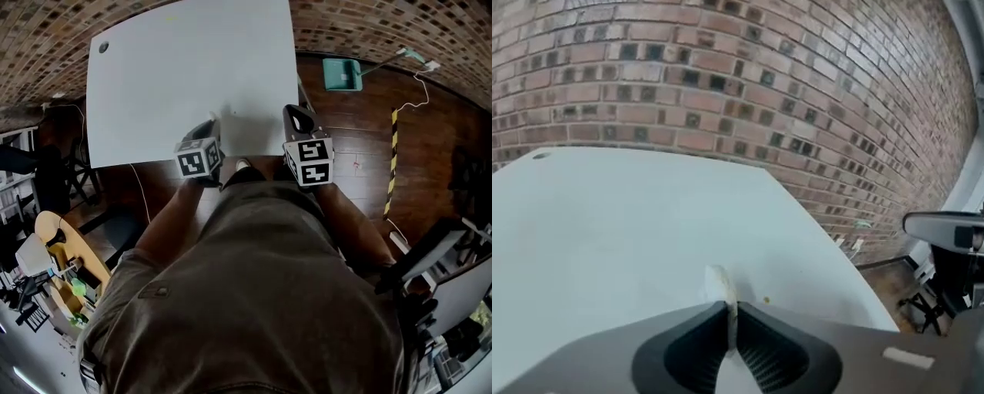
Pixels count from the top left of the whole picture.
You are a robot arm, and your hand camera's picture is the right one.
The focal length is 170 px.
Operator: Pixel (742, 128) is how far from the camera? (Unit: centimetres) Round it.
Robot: 53 centimetres
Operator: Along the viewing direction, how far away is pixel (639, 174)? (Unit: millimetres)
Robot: 323 millimetres
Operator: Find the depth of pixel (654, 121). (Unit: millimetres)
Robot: 452 millimetres
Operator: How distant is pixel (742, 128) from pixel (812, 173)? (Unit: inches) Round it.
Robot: 14 inches
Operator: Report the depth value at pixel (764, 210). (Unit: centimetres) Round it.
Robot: 32 centimetres
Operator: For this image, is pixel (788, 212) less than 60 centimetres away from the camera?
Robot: yes
